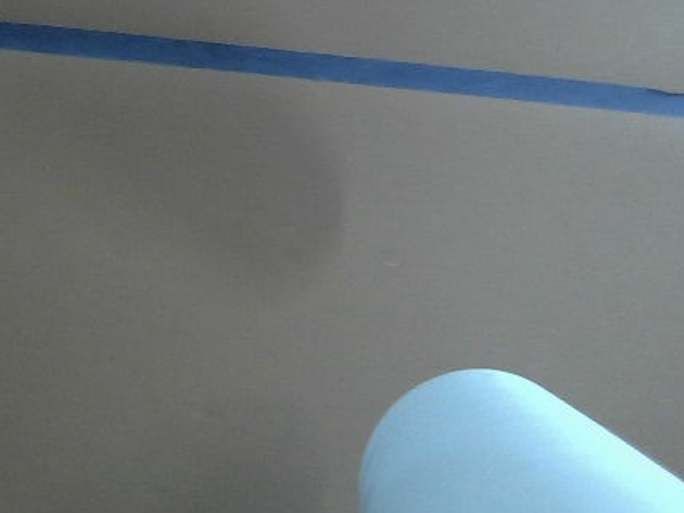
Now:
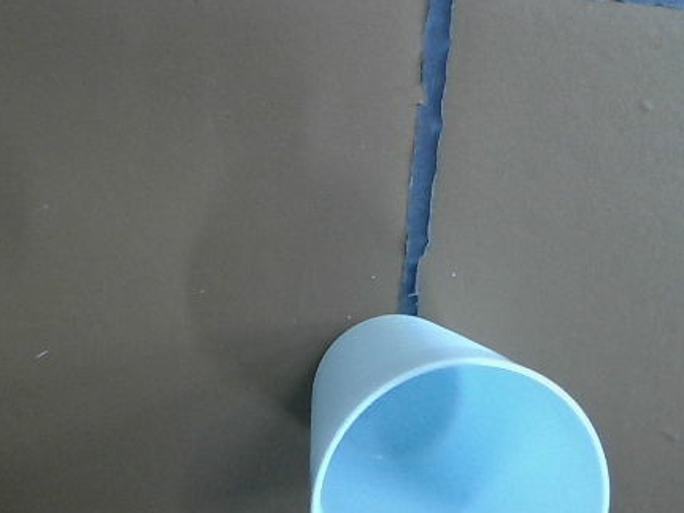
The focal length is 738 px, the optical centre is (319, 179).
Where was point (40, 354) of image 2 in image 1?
hidden
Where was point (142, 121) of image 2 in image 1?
out of view
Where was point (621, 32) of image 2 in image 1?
out of view
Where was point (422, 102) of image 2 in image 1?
out of view
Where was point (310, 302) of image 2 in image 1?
out of view
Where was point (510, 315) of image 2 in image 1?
out of view
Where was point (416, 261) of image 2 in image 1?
out of view
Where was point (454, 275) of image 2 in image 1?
out of view
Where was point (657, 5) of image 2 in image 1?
out of view
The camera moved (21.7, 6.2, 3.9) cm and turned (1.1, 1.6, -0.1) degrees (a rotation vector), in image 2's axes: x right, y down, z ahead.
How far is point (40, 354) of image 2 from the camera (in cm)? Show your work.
In image 1: hidden, so can't triangulate
Estimated depth ~ 26.8 cm
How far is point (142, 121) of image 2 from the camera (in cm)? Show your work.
In image 1: out of view, so can't triangulate
Estimated depth ~ 26.5 cm
